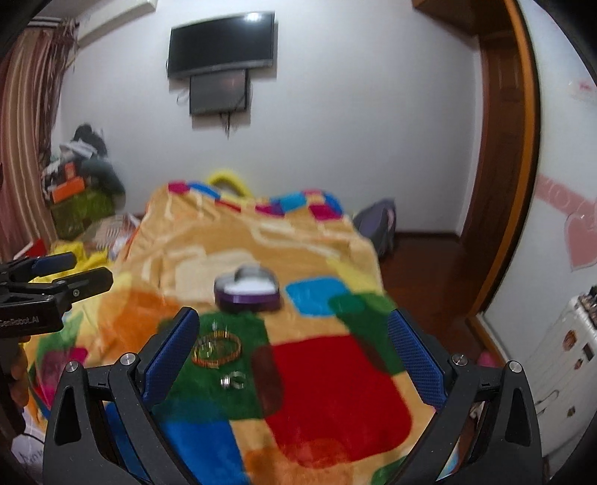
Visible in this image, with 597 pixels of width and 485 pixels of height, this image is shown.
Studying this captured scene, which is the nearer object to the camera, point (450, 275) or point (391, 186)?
point (450, 275)

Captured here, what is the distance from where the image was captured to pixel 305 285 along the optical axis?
39.5 cm

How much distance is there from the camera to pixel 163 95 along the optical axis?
1202 millimetres

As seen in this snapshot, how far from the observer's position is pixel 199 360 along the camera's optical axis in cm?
23.6

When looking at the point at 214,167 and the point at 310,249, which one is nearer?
the point at 310,249

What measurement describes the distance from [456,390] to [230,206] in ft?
2.850

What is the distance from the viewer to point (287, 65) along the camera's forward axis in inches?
46.37

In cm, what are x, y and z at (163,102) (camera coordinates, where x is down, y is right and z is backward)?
(-103.8, -91.9, -123.1)

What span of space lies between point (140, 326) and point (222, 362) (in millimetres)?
125

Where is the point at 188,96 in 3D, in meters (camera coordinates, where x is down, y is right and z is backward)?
(-1.049, -0.708, -1.236)

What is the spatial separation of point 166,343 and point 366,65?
1.789m

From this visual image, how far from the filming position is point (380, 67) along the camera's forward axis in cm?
116.8

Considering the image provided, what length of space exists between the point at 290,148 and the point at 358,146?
482 millimetres

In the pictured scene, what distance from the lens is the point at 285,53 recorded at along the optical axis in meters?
1.131

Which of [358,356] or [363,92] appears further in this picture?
[363,92]

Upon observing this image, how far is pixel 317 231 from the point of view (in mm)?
765

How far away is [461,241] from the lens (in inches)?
69.36

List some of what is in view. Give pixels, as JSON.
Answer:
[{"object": "box", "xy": [247, 291]}, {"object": "ring", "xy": [232, 380]}, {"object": "wooden door", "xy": [500, 149]}, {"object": "bangle", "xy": [217, 350]}]
